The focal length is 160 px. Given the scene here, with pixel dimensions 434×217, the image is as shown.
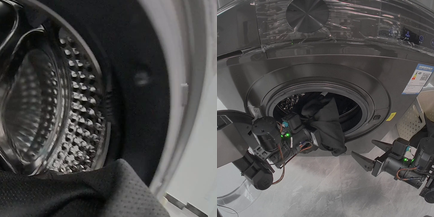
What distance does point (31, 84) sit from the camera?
342 mm

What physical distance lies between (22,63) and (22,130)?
0.16 meters

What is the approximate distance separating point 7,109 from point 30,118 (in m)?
0.08

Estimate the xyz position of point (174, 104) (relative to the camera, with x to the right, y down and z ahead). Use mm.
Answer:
(49, -4, 121)

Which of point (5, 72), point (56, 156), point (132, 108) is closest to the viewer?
point (132, 108)

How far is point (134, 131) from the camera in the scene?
16.2 cm

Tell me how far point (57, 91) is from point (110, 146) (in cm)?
25.1

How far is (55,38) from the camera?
336 millimetres

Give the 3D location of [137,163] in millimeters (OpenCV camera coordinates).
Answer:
(34, 59, 171)

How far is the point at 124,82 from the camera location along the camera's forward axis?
0.14 meters

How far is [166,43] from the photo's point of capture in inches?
3.59

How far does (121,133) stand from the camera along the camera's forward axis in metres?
0.18

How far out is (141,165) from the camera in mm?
166

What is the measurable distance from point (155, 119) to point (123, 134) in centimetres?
5.1

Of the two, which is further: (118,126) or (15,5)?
(15,5)

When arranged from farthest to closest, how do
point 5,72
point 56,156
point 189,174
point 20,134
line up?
point 189,174, point 56,156, point 20,134, point 5,72

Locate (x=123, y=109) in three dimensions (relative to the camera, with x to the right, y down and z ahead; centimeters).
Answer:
(1.4, 0.0, 15.9)

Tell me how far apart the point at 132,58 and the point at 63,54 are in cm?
28.6

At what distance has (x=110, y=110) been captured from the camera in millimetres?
164

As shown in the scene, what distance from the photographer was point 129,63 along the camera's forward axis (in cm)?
11.3

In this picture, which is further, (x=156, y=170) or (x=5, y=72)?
(x=5, y=72)

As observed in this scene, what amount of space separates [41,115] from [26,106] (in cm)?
5.5

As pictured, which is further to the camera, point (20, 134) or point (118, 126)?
point (20, 134)
